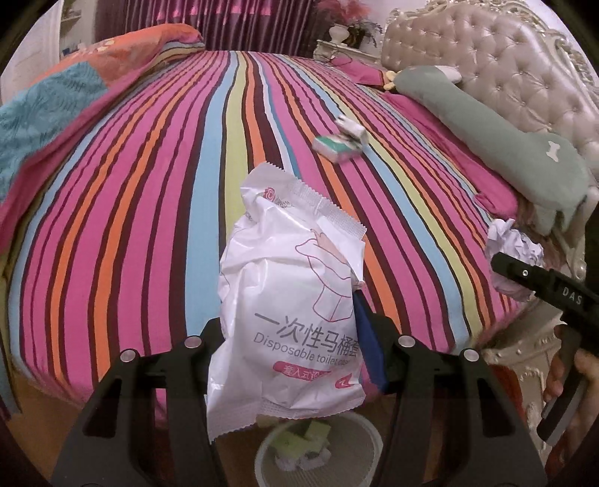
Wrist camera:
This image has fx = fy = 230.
Q: So how far away from us is the striped bed at column 157, row 209 in this picture? In centimetres, please.
A: Roughly 21.8 centimetres
Q: What depth would a depth sensor at the camera report for the green box at column 334, row 148? In centimetres, please.
A: Roughly 32.7 centimetres
Q: depth of point column 193, row 105
In centimetres, please.
A: Roughly 38.4 centimetres
Q: Find the difference in distance from the camera, point column 455, row 343 versus the white wrapper at column 292, row 306. In centimetres, please.
A: Roughly 12.4 centimetres
Q: Find the distance between point column 204, row 275 and the camera. In centimetres, please.
A: Roughly 19.0 centimetres
Q: As seen in the photo, which lies farther from the camera: point column 120, row 137 or point column 437, row 115?
A: Point column 437, row 115
